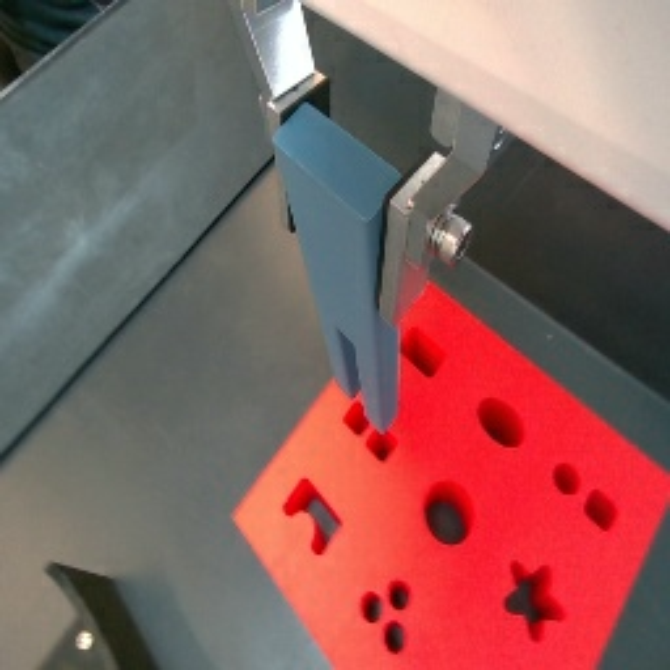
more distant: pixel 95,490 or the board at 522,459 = Pixel 95,490
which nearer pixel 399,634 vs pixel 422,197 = Pixel 422,197
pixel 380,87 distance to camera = 0.505 m
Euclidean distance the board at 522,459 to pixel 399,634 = 0.130 m
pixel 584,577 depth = 0.266 m
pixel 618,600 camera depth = 0.258 m
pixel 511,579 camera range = 0.272 m
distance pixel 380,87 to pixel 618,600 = 0.451 m
